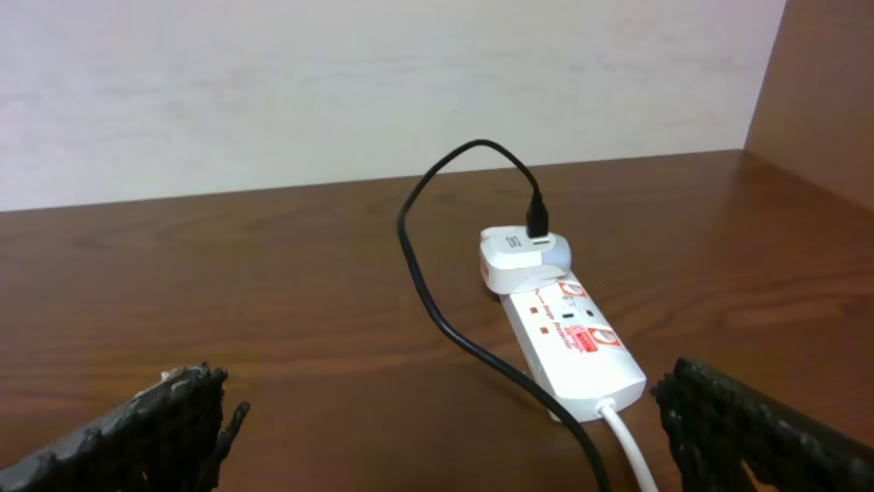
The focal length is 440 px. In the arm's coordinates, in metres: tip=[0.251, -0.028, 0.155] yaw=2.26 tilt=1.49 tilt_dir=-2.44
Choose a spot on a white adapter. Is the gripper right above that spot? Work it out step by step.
White adapter: pixel (526, 253)
Going straight down, the gripper lands: below the image
Gap right in the image ≈ 0.063 m
Gap up in the image ≈ 0.228 m
Image right, in the arm's axes = (cos(yaw), sin(yaw)) = (cos(2.26), sin(2.26)) = (-0.636, 0.772)
Image up, in the arm's axes = (-sin(yaw), cos(yaw)) = (-0.772, -0.636)
Move = gap right * image right + gap up * image up = 0.063 * (-0.636, 0.772) + 0.228 * (-0.772, -0.636) = (-0.216, -0.096) m
New position = tip + move = (0.251, -0.028) + (-0.216, -0.096) = (0.035, -0.124) m
Distance to move = sqrt((-0.216)^2 + (-0.096)^2) = 0.236 m
Lined up (within 0.02 m)? 0.236 >= 0.02, so no
